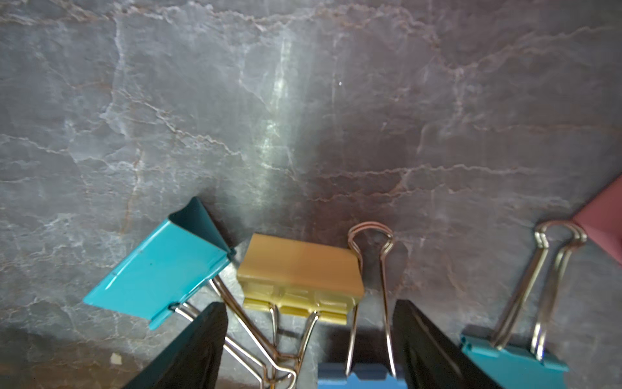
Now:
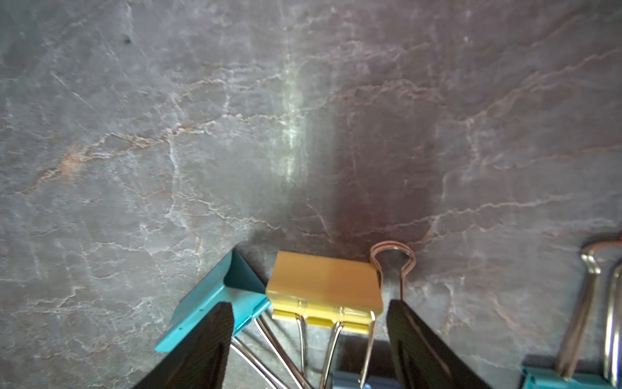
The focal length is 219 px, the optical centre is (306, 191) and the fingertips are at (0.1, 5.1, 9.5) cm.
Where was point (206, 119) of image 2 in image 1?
[167, 3]
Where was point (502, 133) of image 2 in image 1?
[488, 91]
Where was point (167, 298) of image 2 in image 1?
[91, 218]
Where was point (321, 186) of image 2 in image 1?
[293, 113]
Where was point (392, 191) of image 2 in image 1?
[368, 133]
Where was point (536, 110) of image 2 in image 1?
[524, 74]
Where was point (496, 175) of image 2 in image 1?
[474, 135]
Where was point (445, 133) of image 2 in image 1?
[433, 79]
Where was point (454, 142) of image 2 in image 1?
[440, 91]
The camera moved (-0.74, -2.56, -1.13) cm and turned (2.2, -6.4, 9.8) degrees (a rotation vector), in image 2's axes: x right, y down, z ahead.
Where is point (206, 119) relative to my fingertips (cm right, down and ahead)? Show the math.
Match in image 1: (167, 3)
Lens distortion: small
Corrected for the turn = (167, 3) rotated by (-2.2, 6.4, -9.8) degrees = (177, 50)
Disparity in y = 50 - 119 = -69 px
Pixels from centre = 50 - 191 = -141 px
Depth = (focal length * move down - pixels from centre * move ahead) / disparity = (219 * (-2.56) - (-141) * (-1.13)) / (-69) = (-560.64 - 159.33) / (-69) = -719.97 / (-69) = 10.4 cm
Right of the camera: about -4.8 cm
Down from the camera: about -3.2 cm
Offset = (right, down, depth) - fingertips = (-4.8, -3.2, 10.4) - (0.1, 5.1, 9.5) = (-4.9, -8.3, 0.9) cm
Would closing now pinch that exact spot? no
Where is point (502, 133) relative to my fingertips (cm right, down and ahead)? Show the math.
Match in image 1: (488, 91)
Lens distortion: small
Corrected for the turn = (488, 91) rotated by (-2.2, 6.4, -9.8) degrees = (507, 58)
Disparity in y = 58 - 133 = -75 px
Pixels from centre = 58 - 191 = -133 px
Depth = (focal length * move down - pixels from centre * move ahead) / disparity = (219 * (-2.56) - (-133) * (-1.13)) / (-75) = (-560.64 - 150.29) / (-75) = -710.93 / (-75) = 9.5 cm
Right of the camera = (x - centre x) * depth / focal length = (502 - 306) * 9.5 / 219 = 8.5 cm
Down from the camera = (y - centre y) * depth / focal length = (133 - 191) * 9.5 / 219 = -2.5 cm
Offset = (right, down, depth) - fingertips = (8.5, -2.5, 9.5) - (0.1, 5.1, 9.5) = (8.4, -7.6, 0.0) cm
Would closing now pinch that exact spot? no
